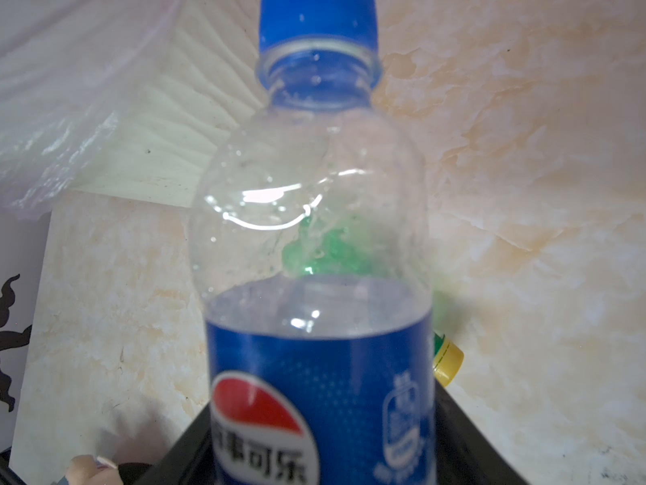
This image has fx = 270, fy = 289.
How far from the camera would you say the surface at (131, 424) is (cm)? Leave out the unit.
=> 39.7
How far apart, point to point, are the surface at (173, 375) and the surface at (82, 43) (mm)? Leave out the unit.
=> 368
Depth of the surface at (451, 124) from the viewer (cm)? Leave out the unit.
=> 24.3
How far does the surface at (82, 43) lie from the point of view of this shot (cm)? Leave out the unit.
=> 10.6
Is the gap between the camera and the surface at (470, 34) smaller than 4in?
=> no
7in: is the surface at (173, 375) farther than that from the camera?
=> yes
